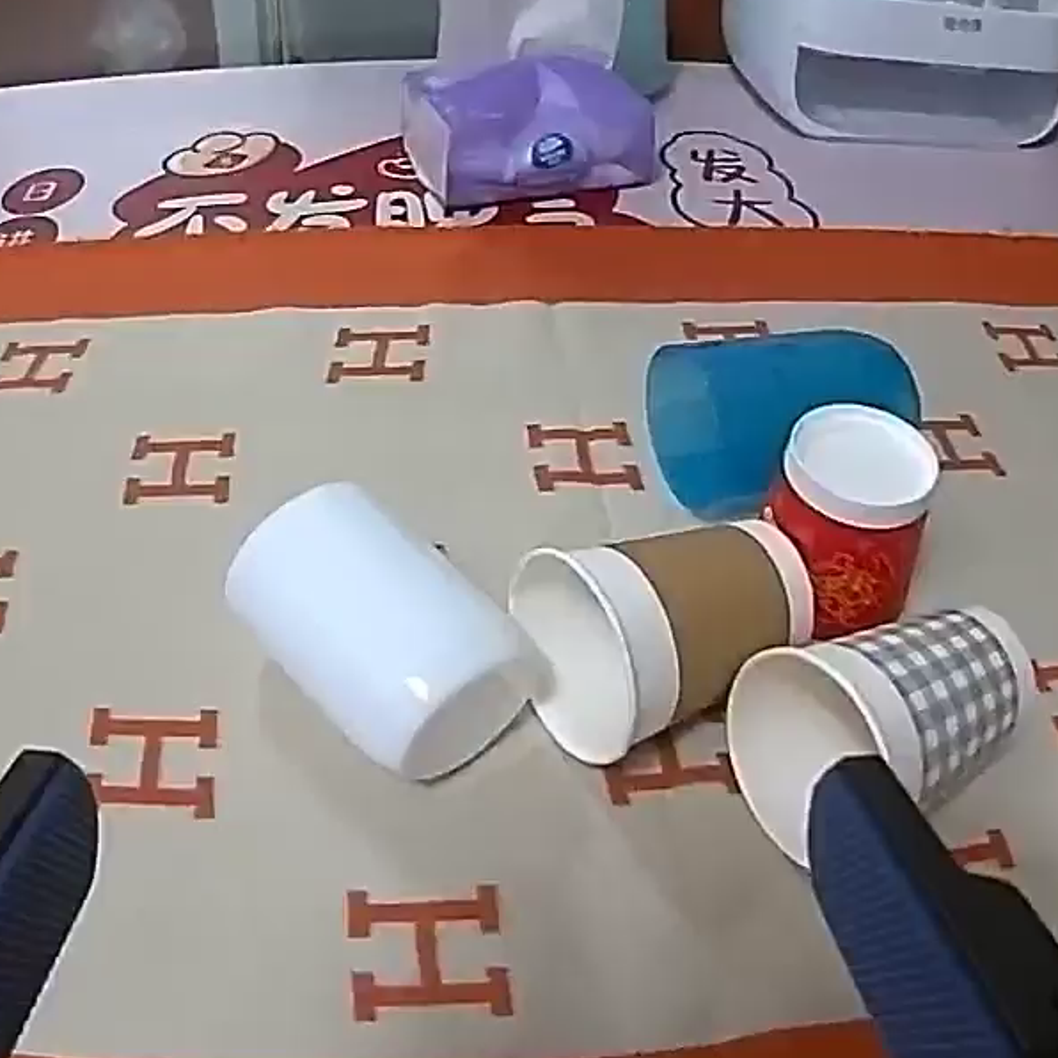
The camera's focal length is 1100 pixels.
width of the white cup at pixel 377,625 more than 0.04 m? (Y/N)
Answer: Y
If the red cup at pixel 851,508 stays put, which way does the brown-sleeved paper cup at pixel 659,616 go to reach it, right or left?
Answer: right
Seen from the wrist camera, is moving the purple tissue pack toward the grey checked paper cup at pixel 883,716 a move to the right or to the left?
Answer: right
